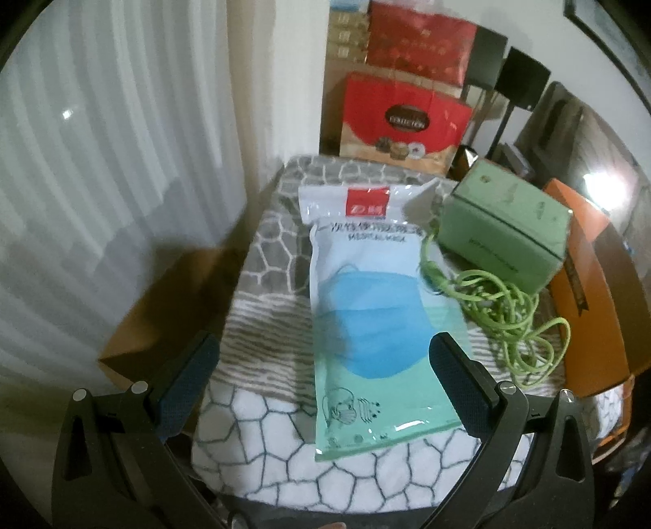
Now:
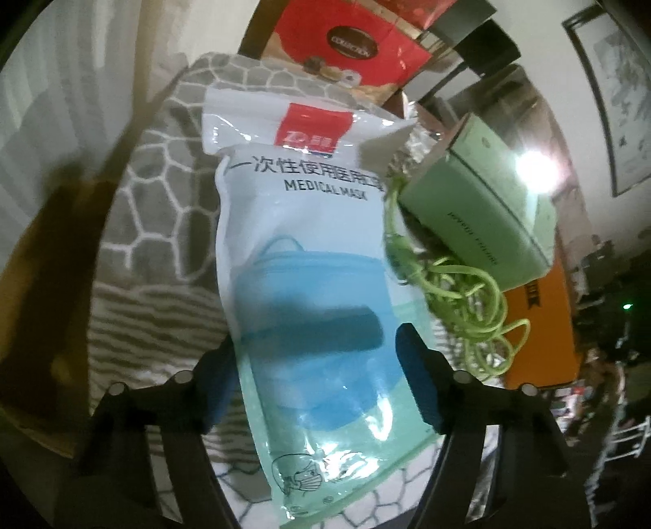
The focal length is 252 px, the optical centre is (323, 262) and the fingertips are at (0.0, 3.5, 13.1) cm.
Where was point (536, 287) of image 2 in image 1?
[582, 294]
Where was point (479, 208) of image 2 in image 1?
[487, 230]
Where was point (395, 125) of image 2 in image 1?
[421, 187]
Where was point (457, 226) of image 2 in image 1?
[479, 249]
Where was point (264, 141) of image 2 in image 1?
[338, 213]
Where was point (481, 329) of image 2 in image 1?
[507, 326]
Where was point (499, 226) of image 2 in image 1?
[508, 241]
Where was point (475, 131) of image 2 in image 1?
[475, 173]
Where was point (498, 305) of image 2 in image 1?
[524, 305]
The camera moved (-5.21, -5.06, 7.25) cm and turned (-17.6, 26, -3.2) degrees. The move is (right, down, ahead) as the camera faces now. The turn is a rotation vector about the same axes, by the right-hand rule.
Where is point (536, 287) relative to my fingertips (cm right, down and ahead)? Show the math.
In image 1: (582, 294)
Lens distortion: too large to triangulate
Estimated depth ~ 21.0 cm
Right of the camera ~ 24.4 cm
Down from the camera ~ 2.9 cm
From the fingertips = (right, down, depth) - fingertips = (24.4, 2.9, 21.0) - (0.0, 3.5, 13.1) = (24.4, -0.6, 7.9) cm
Between the fingers? no
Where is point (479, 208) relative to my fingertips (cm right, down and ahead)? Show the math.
In image 1: (487, 230)
Lens distortion: large, but it has little effect on this depth
Without the rotation = (487, 230) rotated by (17.6, -26, 3.2) degrees = (363, 163)
Parallax in x = 363 - 479 = -116 px
Pixels from centre = 363 - 323 = 40 px
Depth = (focal length * move right - pixels from centre * move ahead) / parallax = (252 * (-5.21) - 40 * 7.25) / (-116) = (-1312.92 - 290) / (-116) = -1602.92 / (-116) = 13.8 cm
Right of the camera ~ 10.2 cm
Down from the camera ~ -3.5 cm
From the fingertips = (right, down, depth) - fingertips = (10.2, -3.5, 13.8) - (0.0, 3.5, 13.1) = (10.2, -7.0, 0.7) cm
Between the fingers? no
